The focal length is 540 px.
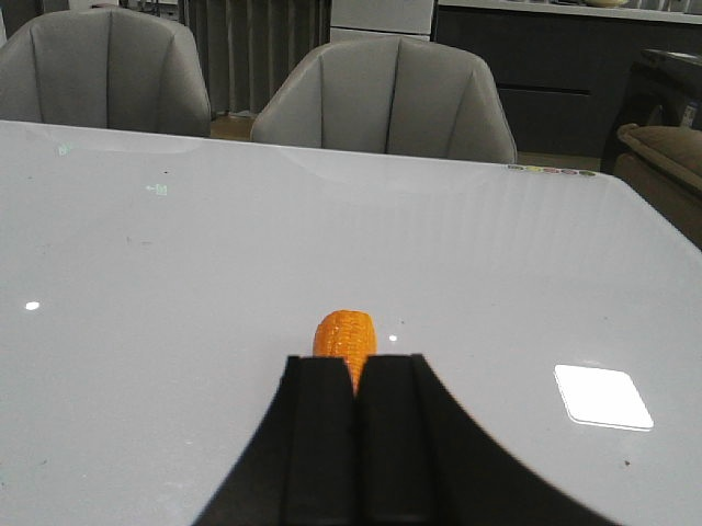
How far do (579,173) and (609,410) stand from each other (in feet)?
1.800

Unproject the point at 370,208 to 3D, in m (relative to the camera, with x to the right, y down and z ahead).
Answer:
(0.029, -0.052, 0.678)

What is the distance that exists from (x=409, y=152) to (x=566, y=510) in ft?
3.234

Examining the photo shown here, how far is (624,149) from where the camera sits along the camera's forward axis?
159.2 cm

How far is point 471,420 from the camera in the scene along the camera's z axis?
3.49 inches

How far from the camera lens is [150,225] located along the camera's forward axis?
0.596 m

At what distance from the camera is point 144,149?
82.3 centimetres

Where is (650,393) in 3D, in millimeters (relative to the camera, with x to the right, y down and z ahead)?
(222, 105, 399)

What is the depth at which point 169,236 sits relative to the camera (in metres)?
0.574

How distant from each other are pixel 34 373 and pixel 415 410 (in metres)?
0.361

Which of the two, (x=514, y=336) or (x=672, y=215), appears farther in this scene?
(x=672, y=215)

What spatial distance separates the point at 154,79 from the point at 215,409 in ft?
3.088

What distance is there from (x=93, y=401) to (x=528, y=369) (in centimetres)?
30.9

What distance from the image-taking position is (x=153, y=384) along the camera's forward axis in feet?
1.221

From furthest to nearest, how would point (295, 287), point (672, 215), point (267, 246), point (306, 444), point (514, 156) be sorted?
point (672, 215) → point (514, 156) → point (267, 246) → point (295, 287) → point (306, 444)

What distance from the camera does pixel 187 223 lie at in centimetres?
60.5

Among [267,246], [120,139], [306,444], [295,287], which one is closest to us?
[306,444]

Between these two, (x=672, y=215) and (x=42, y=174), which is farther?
(x=672, y=215)

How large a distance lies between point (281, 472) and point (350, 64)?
1.008 meters

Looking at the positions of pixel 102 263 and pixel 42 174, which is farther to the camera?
pixel 42 174

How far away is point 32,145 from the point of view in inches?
31.74

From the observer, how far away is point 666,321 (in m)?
0.489

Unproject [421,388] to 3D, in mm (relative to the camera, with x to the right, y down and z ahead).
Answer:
(14, 26, 100)
